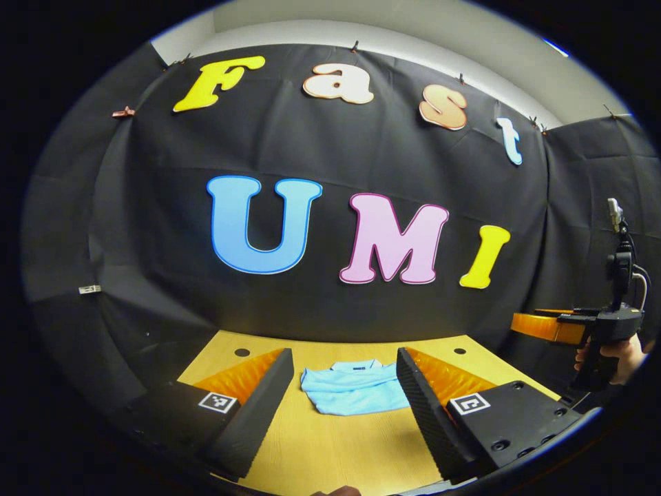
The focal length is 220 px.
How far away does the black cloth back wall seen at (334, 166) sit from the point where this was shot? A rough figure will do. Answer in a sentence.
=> From where the picture was taken, the black cloth back wall seen at (334, 166) is about 62 cm away.
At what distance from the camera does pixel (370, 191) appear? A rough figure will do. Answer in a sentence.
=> From the viewpoint of this photo, pixel (370, 191) is 65 cm away.
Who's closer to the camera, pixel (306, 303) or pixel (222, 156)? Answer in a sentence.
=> In the depth comparison of pixel (306, 303) and pixel (222, 156), the closer one is pixel (222, 156).
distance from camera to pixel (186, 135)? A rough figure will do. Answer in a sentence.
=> In camera coordinates, pixel (186, 135) has a depth of 53 cm.
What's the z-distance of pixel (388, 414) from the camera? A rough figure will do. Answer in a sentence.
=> From the viewpoint of this photo, pixel (388, 414) is 38 cm away.
